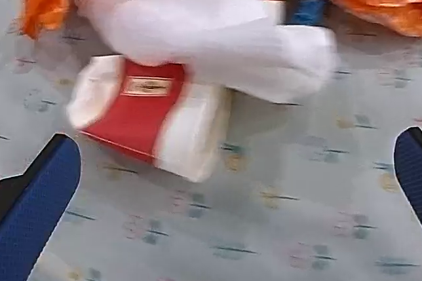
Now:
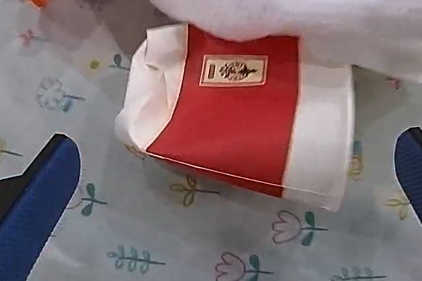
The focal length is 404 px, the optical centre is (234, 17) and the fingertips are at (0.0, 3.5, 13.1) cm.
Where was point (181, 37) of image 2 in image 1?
[116, 63]
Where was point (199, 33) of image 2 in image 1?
[128, 61]
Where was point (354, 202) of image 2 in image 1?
[229, 191]
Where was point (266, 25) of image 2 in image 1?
[164, 56]
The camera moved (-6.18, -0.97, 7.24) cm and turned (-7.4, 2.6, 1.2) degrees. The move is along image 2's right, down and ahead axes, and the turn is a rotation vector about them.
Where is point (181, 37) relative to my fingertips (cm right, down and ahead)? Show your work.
Same point in image 1: (116, 63)
Lens distortion: small
Corrected for the turn = (116, 63) rotated by (7.4, -2.6, -1.2) degrees = (97, 14)
Parallax in x = 97 - 181 = -84 px
Pixels from centre = 97 - 234 = -137 px
Depth = (focal length · move right - pixels from centre · move ahead) / parallax = (404 · (-6.18) - (-137) · 7.24) / (-84) = (-2496.72 - (-991.88)) / (-84) = -1504.84 / (-84) = 17.9 cm
Right of the camera = (x - centre x) · depth / focal length = (181 - 234) · 17.9 / 404 = -2.3 cm
Down from the camera = (y - centre y) · depth / focal length = (37 - 17) · 17.9 / 404 = 0.9 cm
From the fingertips = (right, down, depth) - fingertips = (-2.3, 0.9, 17.9) - (0.0, 3.5, 13.1) = (-2.3, -2.6, 4.8) cm
Between the fingers? no
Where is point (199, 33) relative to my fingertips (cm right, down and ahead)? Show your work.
Same point in image 1: (128, 61)
Lens distortion: small
Corrected for the turn = (128, 61) rotated by (7.4, -2.6, -1.2) degrees = (109, 11)
Parallax in x = 109 - 199 = -90 px
Pixels from centre = 109 - 234 = -125 px
Depth = (focal length · move right - pixels from centre · move ahead) / parallax = (404 · (-6.18) - (-125) · 7.24) / (-90) = (-2496.72 - (-905)) / (-90) = -1591.72 / (-90) = 17.7 cm
Right of the camera = (x - centre x) · depth / focal length = (199 - 234) · 17.7 / 404 = -1.5 cm
Down from the camera = (y - centre y) · depth / focal length = (33 - 17) · 17.7 / 404 = 0.7 cm
From the fingertips = (right, down, depth) - fingertips = (-1.5, 0.7, 17.7) - (0.0, 3.5, 13.1) = (-1.5, -2.8, 4.6) cm
Between the fingers? no
